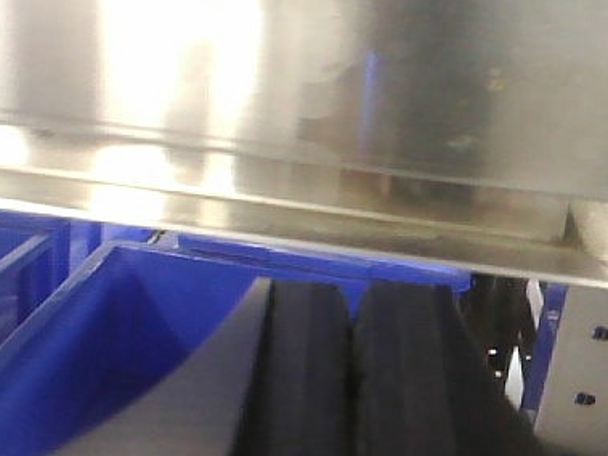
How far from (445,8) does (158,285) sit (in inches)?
27.78

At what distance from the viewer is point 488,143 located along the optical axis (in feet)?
0.887

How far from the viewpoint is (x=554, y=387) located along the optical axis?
48.4 cm

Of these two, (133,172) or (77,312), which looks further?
(77,312)

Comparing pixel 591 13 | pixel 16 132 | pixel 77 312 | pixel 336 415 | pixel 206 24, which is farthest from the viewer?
pixel 77 312

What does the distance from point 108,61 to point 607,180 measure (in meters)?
0.179

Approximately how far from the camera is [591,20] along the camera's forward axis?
250mm

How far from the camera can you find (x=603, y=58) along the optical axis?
0.834ft

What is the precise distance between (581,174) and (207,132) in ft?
0.434

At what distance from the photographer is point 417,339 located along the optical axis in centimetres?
10.4

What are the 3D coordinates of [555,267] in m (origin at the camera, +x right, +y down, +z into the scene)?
(0.093, 0.014, 0.291)

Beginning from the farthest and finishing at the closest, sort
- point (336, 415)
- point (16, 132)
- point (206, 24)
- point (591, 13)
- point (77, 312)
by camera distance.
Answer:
point (77, 312), point (16, 132), point (206, 24), point (591, 13), point (336, 415)

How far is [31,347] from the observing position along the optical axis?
0.773 metres

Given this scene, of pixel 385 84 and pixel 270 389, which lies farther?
pixel 385 84

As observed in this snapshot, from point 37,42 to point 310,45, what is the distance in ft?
0.320

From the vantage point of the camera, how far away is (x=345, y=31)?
0.862ft

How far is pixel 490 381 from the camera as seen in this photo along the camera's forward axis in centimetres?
9.6

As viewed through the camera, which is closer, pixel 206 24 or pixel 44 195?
pixel 206 24

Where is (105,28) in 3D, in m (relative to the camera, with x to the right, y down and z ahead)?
(-0.070, -0.070, 0.276)

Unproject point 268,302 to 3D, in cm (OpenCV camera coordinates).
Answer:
(-0.5, 1.1, 11.5)

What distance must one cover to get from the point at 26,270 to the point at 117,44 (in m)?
0.686

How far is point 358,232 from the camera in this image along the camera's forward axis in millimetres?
298
